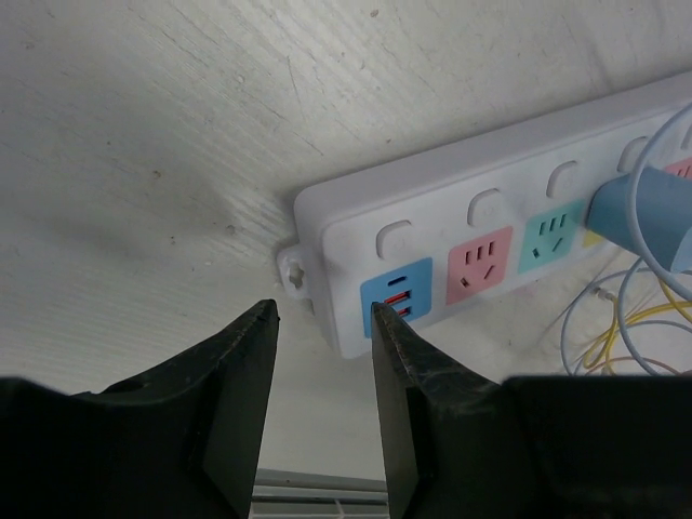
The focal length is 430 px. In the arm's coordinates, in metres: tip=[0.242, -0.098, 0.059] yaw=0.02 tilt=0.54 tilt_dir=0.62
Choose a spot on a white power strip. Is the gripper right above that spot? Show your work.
White power strip: pixel (430, 233)
Spot straight below the gripper: (282, 252)
Gap right in the picture ≈ 0.051 m
Gap up in the picture ≈ 0.013 m
Picture right, in the arm's axes = (cos(yaw), sin(yaw)) = (cos(0.02), sin(0.02)) = (1.000, 0.020)
Picture up, in the arm's axes = (-sin(yaw), cos(yaw)) = (-0.020, 1.000)
Move = gap right * picture right + gap up * picture up = 0.051 * (1.000, 0.020) + 0.013 * (-0.020, 1.000) = (0.051, 0.014) m
Target = tip + move = (0.242, -0.098) + (0.051, 0.014) = (0.293, -0.084) m
Distance to move = sqrt(0.051^2 + 0.014^2) = 0.053 m
Lined up (within 0.02 m)? 0.053 >= 0.02, so no
